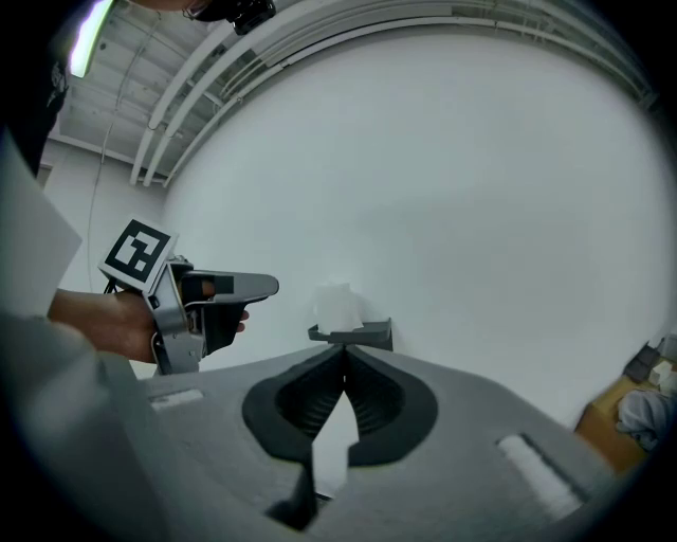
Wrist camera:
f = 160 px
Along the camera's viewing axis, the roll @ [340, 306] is 13.1 inches out.
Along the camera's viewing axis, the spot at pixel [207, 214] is 27.5 inches out.
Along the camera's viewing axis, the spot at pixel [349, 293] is 14.3 inches out.
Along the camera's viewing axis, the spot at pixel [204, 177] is 31.5 inches out.
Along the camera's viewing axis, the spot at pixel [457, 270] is 11.7 inches out.
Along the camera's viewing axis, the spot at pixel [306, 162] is 18.2 inches out.
